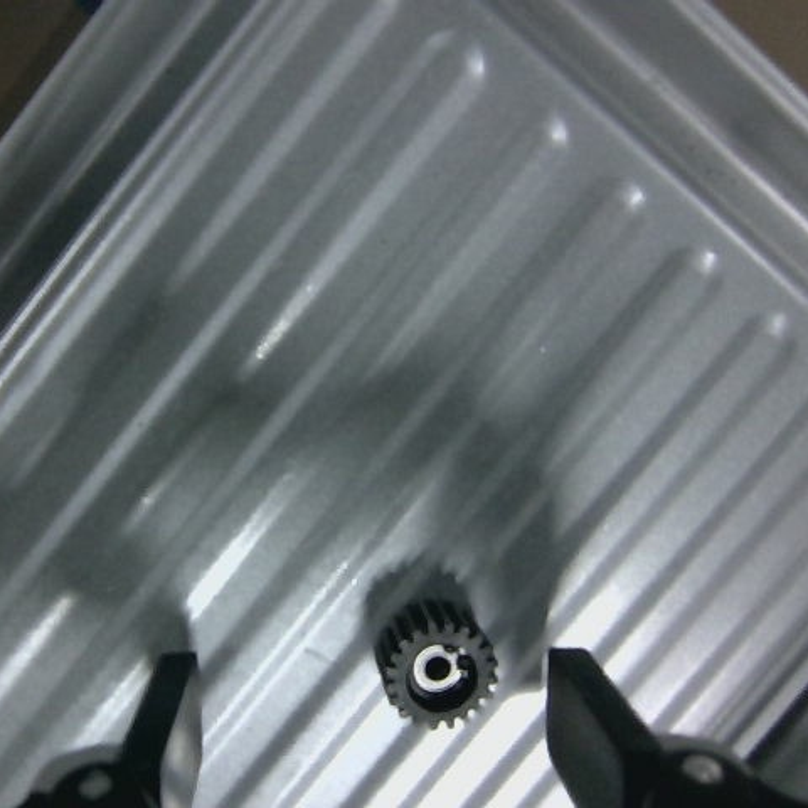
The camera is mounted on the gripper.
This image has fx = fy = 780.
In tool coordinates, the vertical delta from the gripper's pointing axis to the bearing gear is 13 mm up.
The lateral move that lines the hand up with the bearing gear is 11 mm to the right.
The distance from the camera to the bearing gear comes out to 145 mm.
